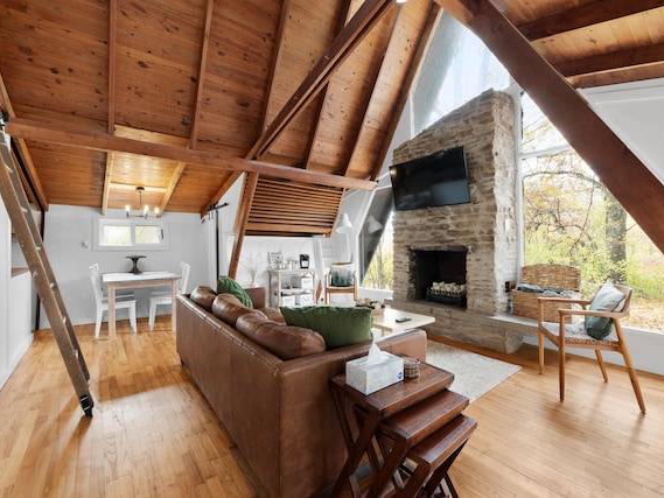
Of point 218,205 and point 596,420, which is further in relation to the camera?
point 218,205

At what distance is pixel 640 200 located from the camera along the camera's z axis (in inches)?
41.7

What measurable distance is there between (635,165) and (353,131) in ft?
14.2

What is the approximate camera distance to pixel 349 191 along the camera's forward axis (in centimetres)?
602

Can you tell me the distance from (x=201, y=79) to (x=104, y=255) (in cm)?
344

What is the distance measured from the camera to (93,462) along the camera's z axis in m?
1.67

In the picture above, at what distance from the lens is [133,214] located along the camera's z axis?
5.35 m

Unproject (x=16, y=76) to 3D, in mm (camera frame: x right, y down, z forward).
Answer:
(-3173, -1740, 3001)

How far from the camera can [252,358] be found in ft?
4.80

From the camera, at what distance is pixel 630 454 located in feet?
5.63

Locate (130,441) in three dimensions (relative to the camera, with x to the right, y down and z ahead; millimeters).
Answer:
(-1254, 1196, 1854)

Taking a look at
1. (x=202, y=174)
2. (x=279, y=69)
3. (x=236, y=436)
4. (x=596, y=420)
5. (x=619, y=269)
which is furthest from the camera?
(x=202, y=174)

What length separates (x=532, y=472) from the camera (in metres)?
1.59

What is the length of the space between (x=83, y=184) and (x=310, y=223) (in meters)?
3.58

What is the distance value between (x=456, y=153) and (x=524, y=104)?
101 cm

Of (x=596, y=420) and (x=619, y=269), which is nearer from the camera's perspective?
(x=596, y=420)

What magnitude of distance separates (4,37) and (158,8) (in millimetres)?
1392

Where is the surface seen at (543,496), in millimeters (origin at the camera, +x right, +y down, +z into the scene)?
(1014, 1187, 1436)

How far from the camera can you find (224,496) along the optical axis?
144 centimetres

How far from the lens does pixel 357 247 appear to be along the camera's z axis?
6.09 metres

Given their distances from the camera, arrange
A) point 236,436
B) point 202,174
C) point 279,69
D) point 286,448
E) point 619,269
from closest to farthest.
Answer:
point 286,448, point 236,436, point 619,269, point 279,69, point 202,174

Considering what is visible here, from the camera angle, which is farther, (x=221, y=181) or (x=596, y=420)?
(x=221, y=181)

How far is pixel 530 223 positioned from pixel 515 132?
45.3 inches
